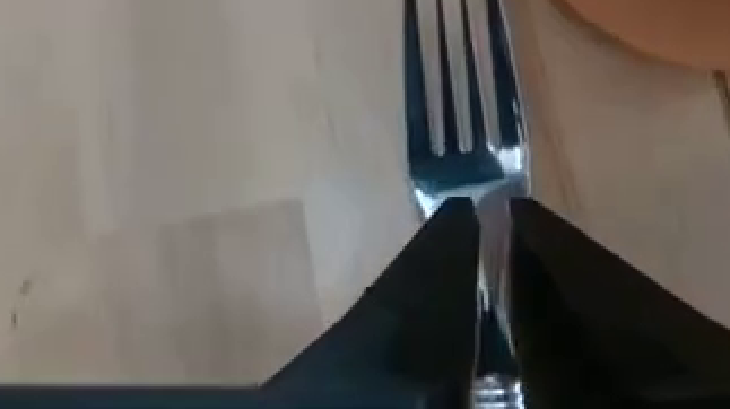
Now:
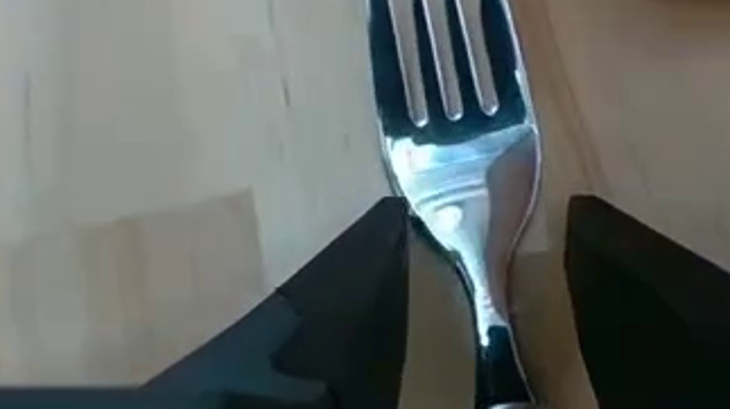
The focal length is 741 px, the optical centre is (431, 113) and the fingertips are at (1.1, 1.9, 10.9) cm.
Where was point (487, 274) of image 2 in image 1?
[485, 269]
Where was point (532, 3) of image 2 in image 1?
[533, 64]
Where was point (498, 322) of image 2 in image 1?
[489, 307]
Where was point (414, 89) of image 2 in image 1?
[437, 128]
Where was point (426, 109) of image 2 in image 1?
[444, 144]
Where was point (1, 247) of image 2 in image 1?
[92, 235]
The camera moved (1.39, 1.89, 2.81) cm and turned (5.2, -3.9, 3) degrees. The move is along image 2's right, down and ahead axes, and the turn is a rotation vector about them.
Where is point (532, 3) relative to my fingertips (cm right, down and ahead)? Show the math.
Match in image 1: (533, 64)
Lens distortion: small
Corrected for the turn = (533, 64) rotated by (-5.2, 3.9, -3) degrees = (584, 124)
Disparity in y = 124 − 3 = 121 px
Pixels from centre = 124 − 113 = 11 px
Depth = (focal length × move down − pixels from centre × move ahead) ÷ disparity = (741 × 1.89 − 11 × 2.81) ÷ 121 = (1400.49 − 30.91) ÷ 121 = 1369.58 ÷ 121 = 11.3 cm
Right of the camera = (x − centre x) × depth ÷ focal length = (532 − 431) × 11.3 ÷ 741 = 1.5 cm
Down from the camera = (y − centre y) × depth ÷ focal length = (3 − 113) × 11.3 ÷ 741 = -1.7 cm
From the fingertips = (right, down, depth) − fingertips = (1.5, -1.7, 11.3) − (1.1, 1.9, 10.9) = (0.4, -3.6, 0.4) cm
Between the fingers? no
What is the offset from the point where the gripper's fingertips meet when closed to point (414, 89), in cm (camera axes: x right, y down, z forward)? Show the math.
Match in image 1: (437, 128)
Lens distortion: small
Corrected for the turn = (437, 128) rotated by (-5.2, 3.9, -3) degrees = (490, 194)
Disparity in y = 194 − 89 = 105 px
Pixels from centre = 194 − 113 = 81 px
Depth = (focal length × move down − pixels from centre × move ahead) ÷ disparity = (741 × 1.89 − 81 × 2.81) ÷ 105 = (1400.49 − 227.61) ÷ 105 = 1172.88 ÷ 105 = 11.2 cm
Right of the camera = (x − centre x) × depth ÷ focal length = (414 − 431) × 11.2 ÷ 741 = -0.3 cm
Down from the camera = (y − centre y) × depth ÷ focal length = (89 − 113) × 11.2 ÷ 741 = -0.4 cm
From the fingertips = (right, down, depth) − fingertips = (-0.3, -0.4, 11.2) − (1.1, 1.9, 10.9) = (-1.4, -2.3, 0.3) cm
Between the fingers? no
